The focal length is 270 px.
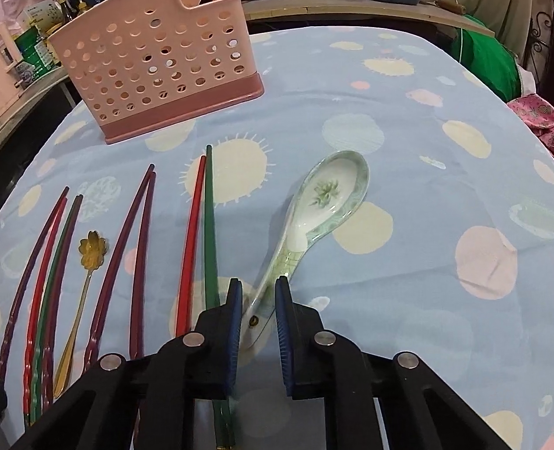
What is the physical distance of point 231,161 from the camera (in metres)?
0.191

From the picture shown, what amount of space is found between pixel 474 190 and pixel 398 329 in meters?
0.109

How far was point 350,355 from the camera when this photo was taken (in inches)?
2.64

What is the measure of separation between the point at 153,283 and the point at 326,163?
119 millimetres

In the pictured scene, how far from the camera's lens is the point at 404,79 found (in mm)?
237

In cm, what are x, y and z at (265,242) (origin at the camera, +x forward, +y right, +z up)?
(14.9, -0.6, -1.0)

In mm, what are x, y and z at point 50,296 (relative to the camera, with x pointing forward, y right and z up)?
(143, -166, -54)

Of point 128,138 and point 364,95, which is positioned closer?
point 364,95

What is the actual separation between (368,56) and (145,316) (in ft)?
1.185

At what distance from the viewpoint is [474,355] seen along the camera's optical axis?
0.307ft

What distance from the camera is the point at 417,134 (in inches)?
7.14

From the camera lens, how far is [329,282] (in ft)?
0.428

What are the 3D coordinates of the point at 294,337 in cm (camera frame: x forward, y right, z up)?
(7.8, 0.6, -3.4)

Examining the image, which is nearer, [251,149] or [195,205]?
[195,205]

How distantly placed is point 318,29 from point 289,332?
0.484 meters

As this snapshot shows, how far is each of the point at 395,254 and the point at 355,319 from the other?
0.041 meters

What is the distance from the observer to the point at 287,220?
14.3 centimetres

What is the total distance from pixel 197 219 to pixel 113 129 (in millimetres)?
175

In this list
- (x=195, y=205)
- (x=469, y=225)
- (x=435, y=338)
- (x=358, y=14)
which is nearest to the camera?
(x=435, y=338)

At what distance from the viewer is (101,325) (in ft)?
0.422

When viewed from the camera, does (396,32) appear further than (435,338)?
Yes

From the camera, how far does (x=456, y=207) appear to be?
14.1cm

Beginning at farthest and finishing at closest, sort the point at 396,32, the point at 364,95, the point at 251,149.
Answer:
the point at 396,32, the point at 364,95, the point at 251,149
